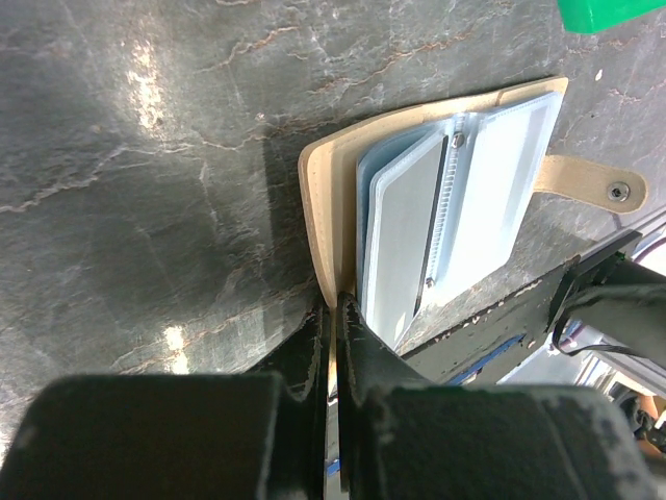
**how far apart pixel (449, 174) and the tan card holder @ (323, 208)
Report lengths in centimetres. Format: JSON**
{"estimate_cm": 6.7}

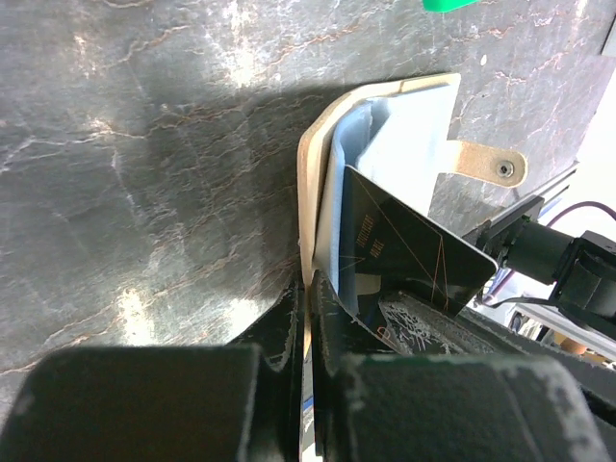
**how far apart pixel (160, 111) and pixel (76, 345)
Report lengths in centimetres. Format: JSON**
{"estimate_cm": 7.8}

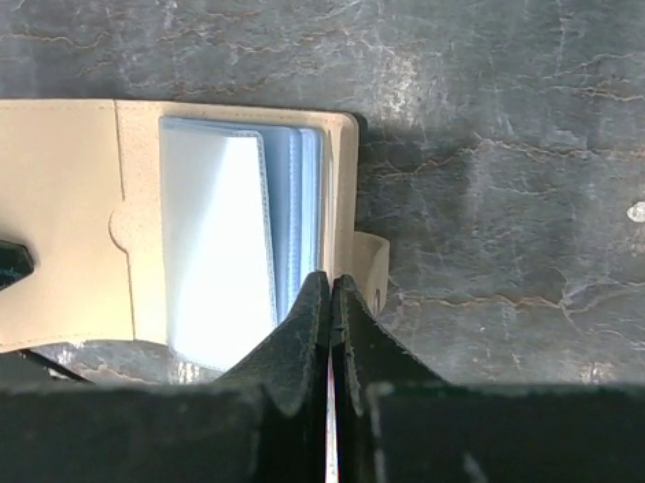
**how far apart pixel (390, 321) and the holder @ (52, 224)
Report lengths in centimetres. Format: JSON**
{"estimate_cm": 13.9}

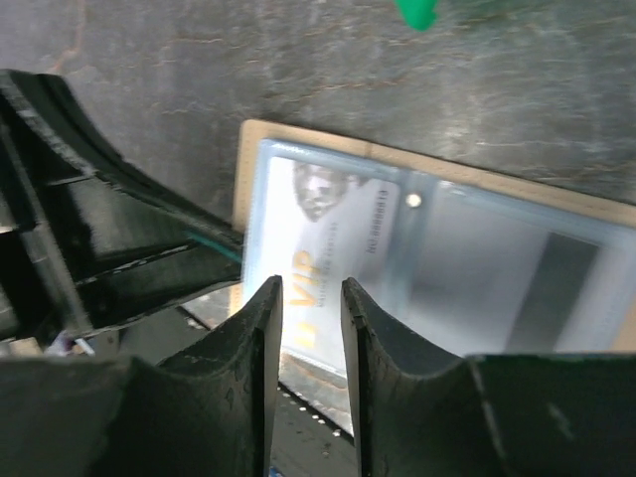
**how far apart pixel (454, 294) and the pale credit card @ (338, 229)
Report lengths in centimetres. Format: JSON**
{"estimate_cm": 5.0}

